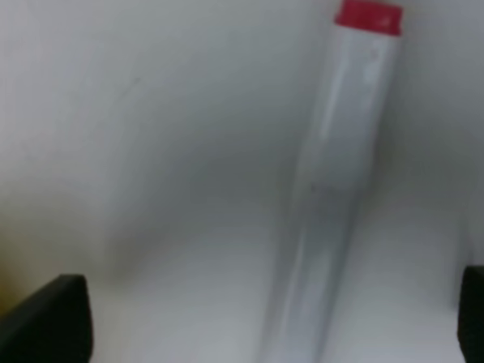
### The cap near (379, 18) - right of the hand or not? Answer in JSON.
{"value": true}

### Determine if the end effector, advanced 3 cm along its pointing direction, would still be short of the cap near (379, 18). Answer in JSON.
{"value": false}

